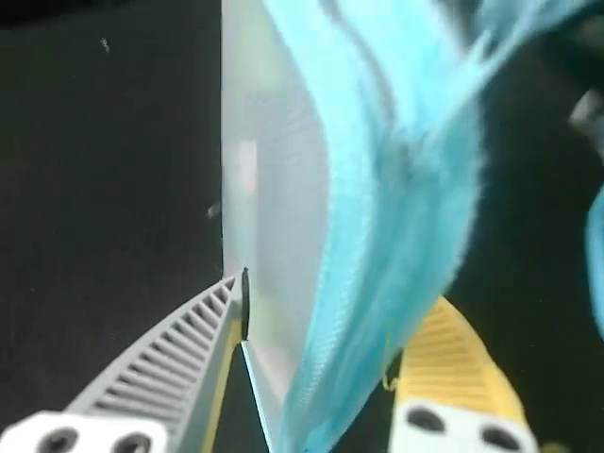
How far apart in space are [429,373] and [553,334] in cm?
23.5

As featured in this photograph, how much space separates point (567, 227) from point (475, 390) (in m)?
0.291

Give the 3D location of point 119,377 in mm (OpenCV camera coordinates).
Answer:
(-37, 31, 88)

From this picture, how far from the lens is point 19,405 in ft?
0.869

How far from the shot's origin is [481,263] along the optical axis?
31.1cm

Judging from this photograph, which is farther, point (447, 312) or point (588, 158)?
point (588, 158)

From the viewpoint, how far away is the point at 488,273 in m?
0.306

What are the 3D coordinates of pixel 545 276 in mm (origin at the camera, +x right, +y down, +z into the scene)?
(170, 34, 299)

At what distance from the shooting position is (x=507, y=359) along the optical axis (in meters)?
0.272

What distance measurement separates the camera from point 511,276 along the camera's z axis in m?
0.301

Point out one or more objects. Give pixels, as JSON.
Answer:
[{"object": "pouch", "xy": [377, 217]}]

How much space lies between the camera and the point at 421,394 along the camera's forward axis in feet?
0.273

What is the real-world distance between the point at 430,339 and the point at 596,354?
0.233 m

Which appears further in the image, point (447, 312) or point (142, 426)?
point (447, 312)

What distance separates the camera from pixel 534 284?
296 mm

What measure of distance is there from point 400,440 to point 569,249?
29.6 centimetres

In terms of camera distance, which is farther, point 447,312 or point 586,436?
point 586,436

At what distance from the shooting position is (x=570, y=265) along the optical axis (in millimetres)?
302
